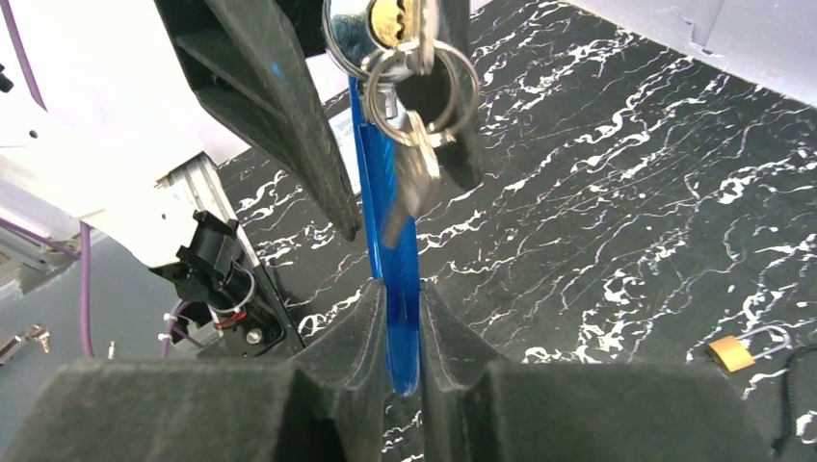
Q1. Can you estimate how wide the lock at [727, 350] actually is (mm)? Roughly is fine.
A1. 30 millimeters

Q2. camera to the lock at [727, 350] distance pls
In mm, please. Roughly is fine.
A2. 397 millimeters

